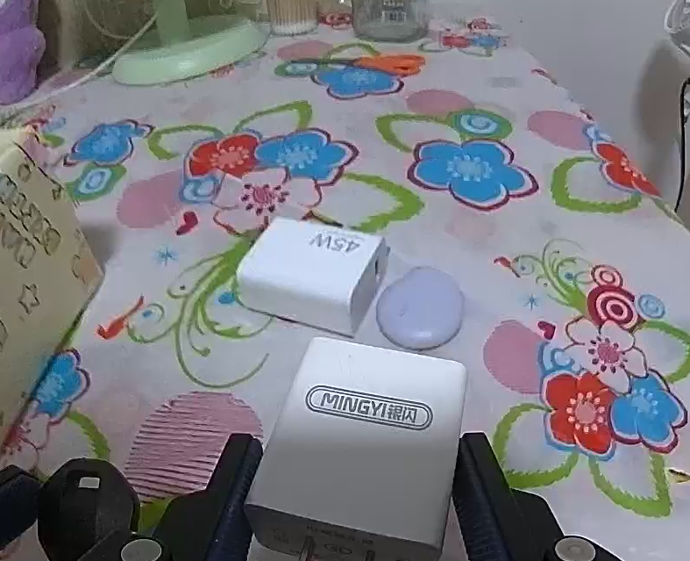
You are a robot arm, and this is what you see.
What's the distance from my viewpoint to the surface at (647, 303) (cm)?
23.9
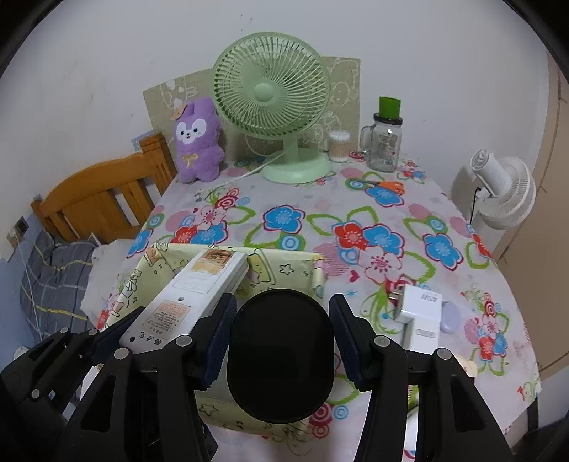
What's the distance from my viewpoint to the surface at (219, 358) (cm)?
8.1
